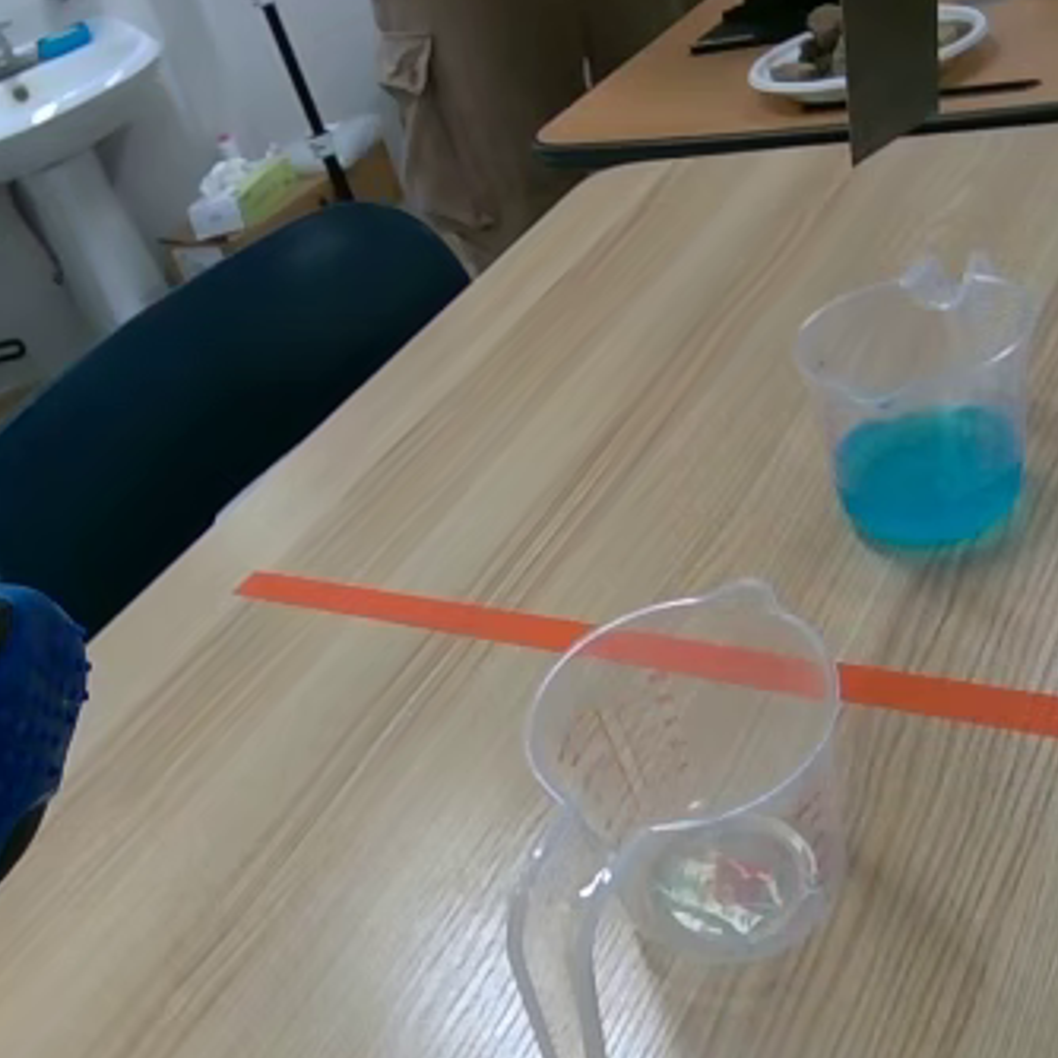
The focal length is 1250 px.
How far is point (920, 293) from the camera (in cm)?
53.1
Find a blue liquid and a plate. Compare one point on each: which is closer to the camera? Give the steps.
Blue liquid: at (929, 476), depth ≈ 49.3 cm
Plate: at (818, 90), depth ≈ 93.3 cm
Comparison: 49.3 < 93.3
Answer: blue liquid
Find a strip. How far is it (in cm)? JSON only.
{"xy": [945, 698], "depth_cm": 45.1}
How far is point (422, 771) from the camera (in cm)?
50.9
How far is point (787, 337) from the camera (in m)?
0.695
